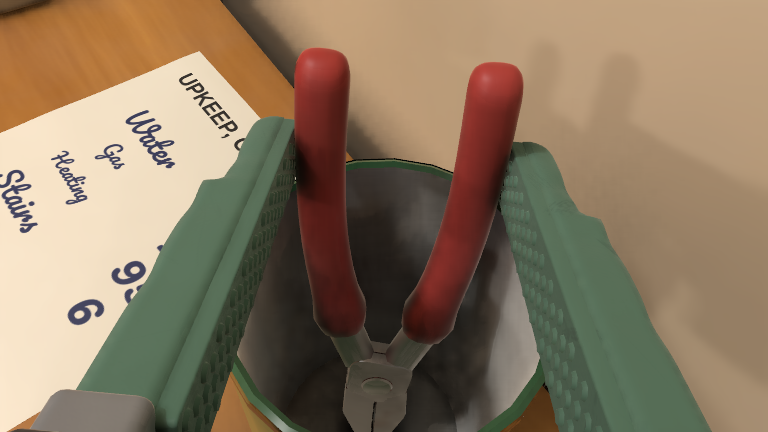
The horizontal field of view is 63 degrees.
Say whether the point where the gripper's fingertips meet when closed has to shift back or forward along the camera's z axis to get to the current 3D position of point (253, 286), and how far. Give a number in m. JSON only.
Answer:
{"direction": "back", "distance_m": 0.050}

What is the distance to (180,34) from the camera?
1.367 ft

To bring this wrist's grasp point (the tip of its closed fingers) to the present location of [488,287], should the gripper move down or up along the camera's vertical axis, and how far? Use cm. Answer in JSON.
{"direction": "down", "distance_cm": 3.9}

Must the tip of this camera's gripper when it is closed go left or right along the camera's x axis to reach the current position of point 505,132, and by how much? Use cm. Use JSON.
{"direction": "right", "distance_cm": 2.4}

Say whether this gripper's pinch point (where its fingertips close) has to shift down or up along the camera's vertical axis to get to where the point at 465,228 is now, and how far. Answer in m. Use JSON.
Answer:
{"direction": "down", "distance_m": 0.019}

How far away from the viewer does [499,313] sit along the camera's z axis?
0.677 feet

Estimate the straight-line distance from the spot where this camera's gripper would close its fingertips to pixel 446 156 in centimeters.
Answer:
15.1

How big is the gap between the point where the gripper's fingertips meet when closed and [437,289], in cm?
4.5

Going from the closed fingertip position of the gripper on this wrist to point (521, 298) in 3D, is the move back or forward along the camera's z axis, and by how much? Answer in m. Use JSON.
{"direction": "forward", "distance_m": 0.019}

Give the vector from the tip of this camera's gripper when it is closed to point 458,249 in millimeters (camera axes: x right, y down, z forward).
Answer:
(17, 25, 8)

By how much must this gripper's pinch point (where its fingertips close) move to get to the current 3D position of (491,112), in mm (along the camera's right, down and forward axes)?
(20, -8, -24)

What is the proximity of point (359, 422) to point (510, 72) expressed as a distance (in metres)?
0.164

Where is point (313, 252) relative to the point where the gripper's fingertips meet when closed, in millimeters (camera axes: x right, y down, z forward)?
(-25, 26, 12)

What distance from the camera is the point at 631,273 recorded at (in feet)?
0.776

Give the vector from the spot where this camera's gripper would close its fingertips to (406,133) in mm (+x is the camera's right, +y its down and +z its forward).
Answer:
(8, -30, 174)

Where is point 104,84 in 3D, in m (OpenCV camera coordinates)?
(-0.173, -0.081, 0.385)

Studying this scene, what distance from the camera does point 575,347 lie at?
99mm

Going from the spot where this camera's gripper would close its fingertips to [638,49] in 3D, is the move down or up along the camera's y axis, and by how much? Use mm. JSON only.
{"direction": "up", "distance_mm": 35}
